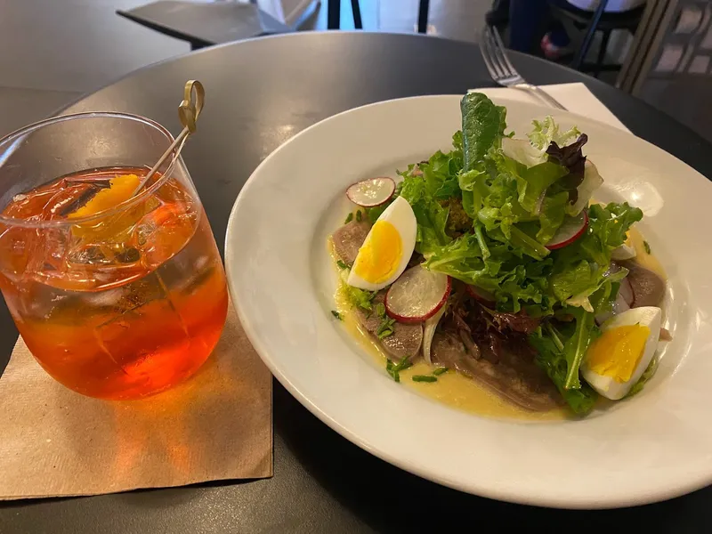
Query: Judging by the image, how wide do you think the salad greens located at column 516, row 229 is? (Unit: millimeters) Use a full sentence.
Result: The real width of the salad greens located at column 516, row 229 is roughly 131 millimetres.
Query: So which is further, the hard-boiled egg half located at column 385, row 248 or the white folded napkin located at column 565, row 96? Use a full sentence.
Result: Depth comparison of the hard-boiled egg half located at column 385, row 248 and the white folded napkin located at column 565, row 96: the farther is the white folded napkin.
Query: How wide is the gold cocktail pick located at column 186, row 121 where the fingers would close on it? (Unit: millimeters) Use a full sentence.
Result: Measured across, the gold cocktail pick located at column 186, row 121 comes to 9 millimetres.
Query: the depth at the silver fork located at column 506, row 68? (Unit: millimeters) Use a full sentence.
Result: The silver fork located at column 506, row 68 appears at a camera distance of 530 millimetres.
